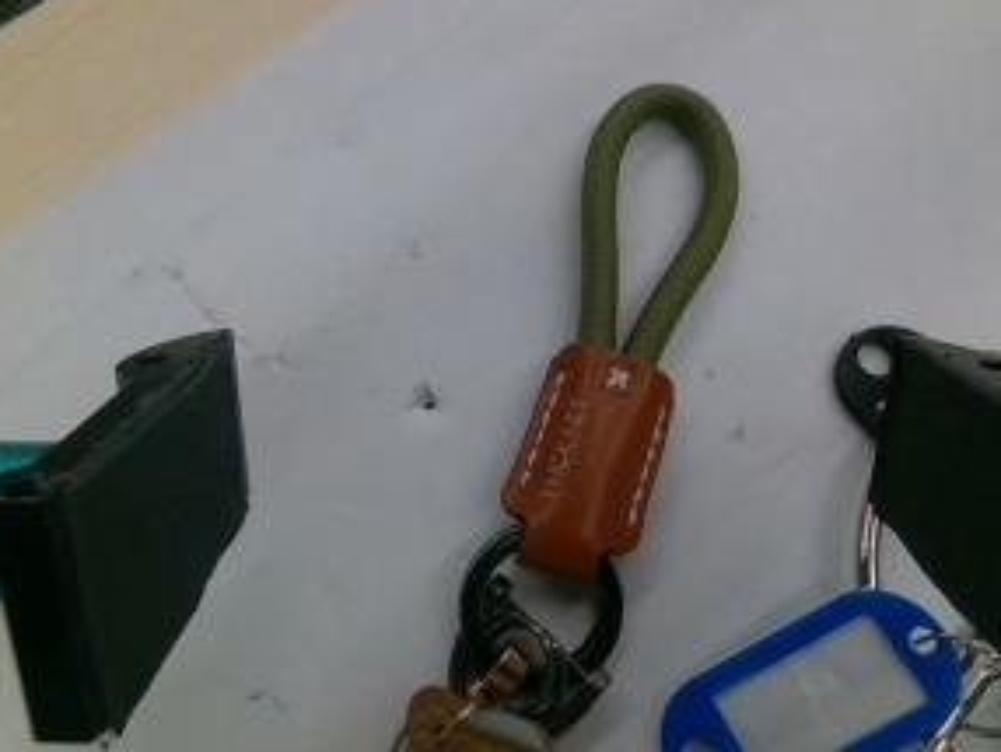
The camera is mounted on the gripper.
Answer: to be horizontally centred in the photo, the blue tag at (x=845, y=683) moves left.
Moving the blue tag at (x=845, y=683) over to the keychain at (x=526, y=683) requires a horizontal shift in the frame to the left.
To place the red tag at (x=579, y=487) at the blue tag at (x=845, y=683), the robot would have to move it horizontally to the right in the image.
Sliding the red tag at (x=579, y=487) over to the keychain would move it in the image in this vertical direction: down.
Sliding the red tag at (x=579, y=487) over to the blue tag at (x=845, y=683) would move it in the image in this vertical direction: down.
